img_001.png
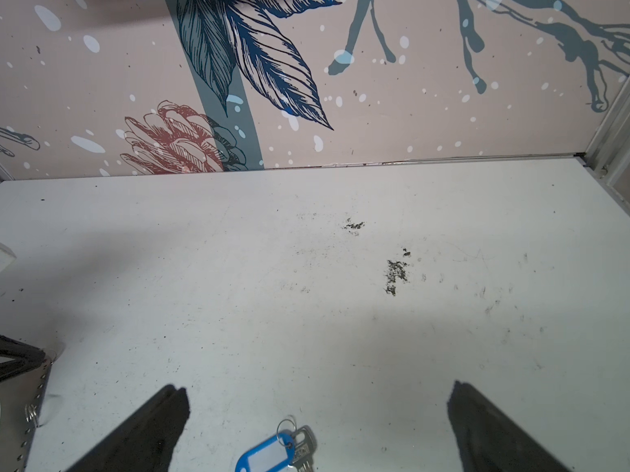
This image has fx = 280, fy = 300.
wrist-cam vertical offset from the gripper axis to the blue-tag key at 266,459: down 15.5cm
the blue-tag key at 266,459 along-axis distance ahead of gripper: 6.0cm
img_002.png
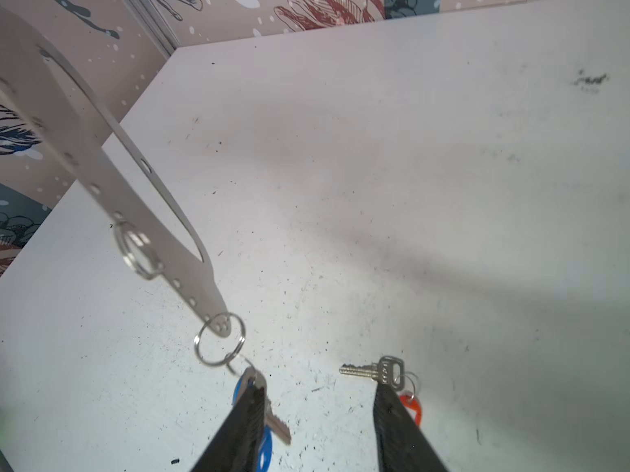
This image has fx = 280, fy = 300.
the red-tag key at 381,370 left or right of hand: right
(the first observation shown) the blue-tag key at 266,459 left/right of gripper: left
